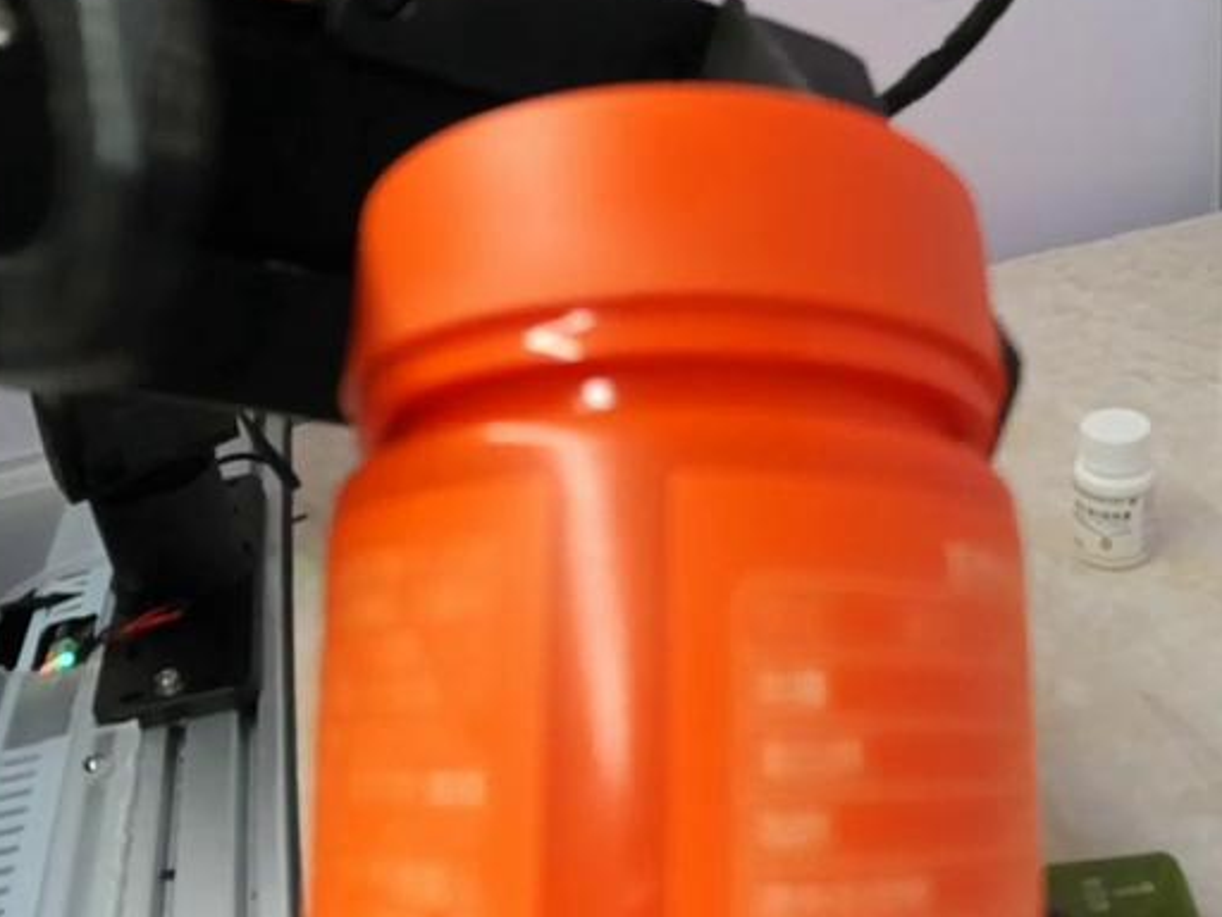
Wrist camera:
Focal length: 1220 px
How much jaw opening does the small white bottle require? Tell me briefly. The span of the small white bottle from edge to edge is 0.030 m.
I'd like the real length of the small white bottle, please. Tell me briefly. Tip to tip, the small white bottle measures about 0.066 m.
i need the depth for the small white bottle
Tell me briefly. The distance between the lens and the small white bottle is 0.461 m.
